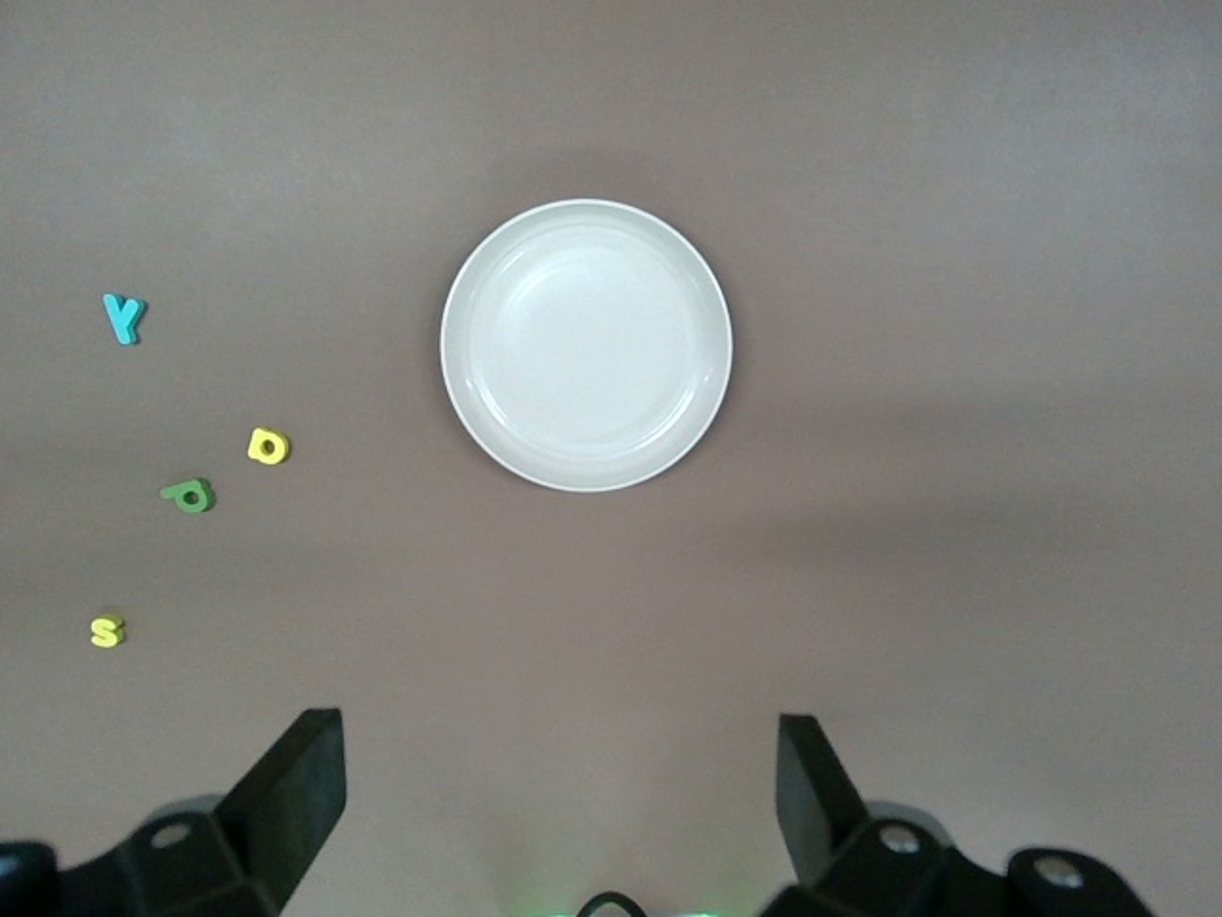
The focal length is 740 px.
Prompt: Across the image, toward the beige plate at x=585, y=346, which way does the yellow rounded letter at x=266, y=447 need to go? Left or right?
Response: right

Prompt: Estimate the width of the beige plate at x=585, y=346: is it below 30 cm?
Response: Yes.

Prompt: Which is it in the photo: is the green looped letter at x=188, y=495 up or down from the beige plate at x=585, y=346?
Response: down

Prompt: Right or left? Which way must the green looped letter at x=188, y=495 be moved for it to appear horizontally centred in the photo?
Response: right

